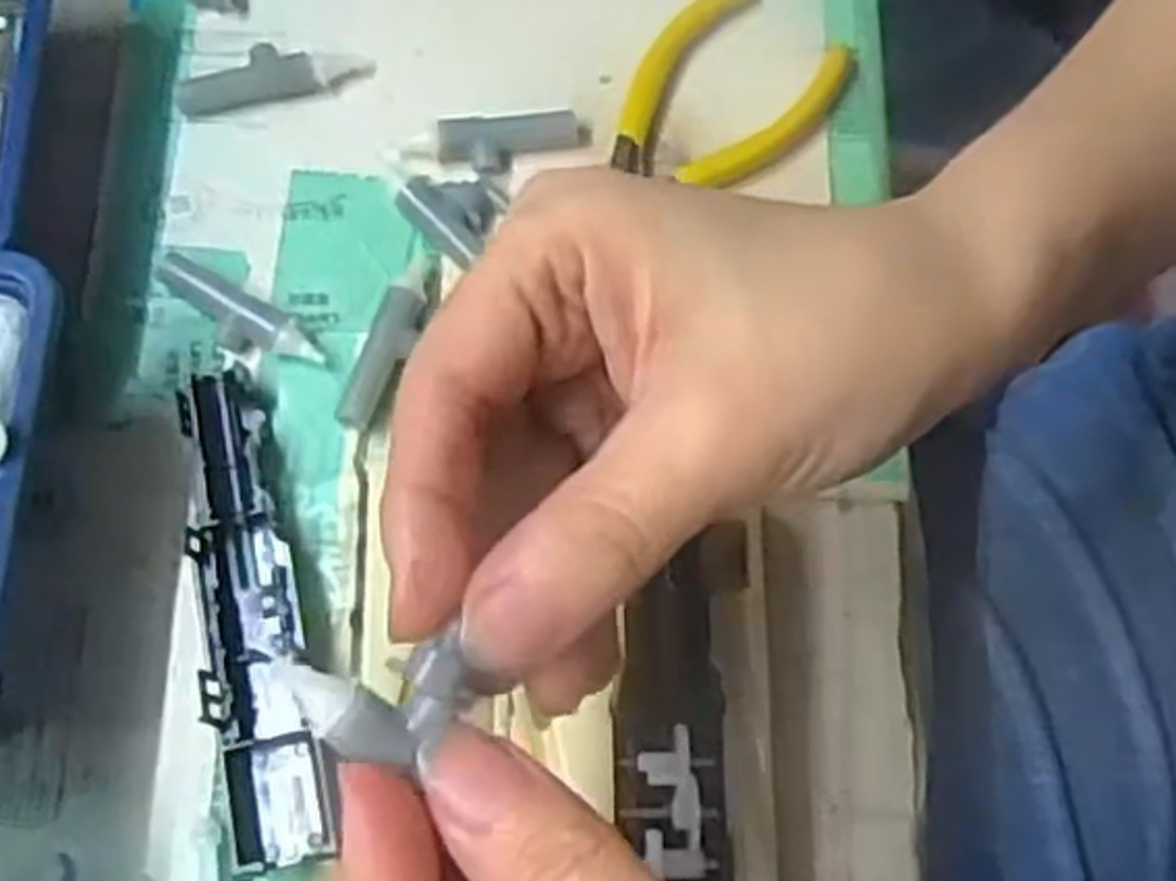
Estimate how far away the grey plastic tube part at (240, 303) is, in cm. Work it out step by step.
Opposite edges: (157, 265), (327, 363)
Real size ≈ 4.9 cm
Size in pixels = √((327 - 157)² + (363 - 265)²) = 196 px
Focal length ≈ 1250 px
Depth = focal length · real size / size in pixels = 1250 · 4.9 / 196 = 31.2 cm
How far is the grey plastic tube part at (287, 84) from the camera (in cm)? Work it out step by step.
Opposite edges: (175, 100), (372, 61)
Real size ≈ 5.5 cm
Size in pixels = √((372 - 175)² + (100 - 61)²) = 201 px
Depth = focal length · real size / size in pixels = 1250 · 5.5 / 201 = 34.2 cm
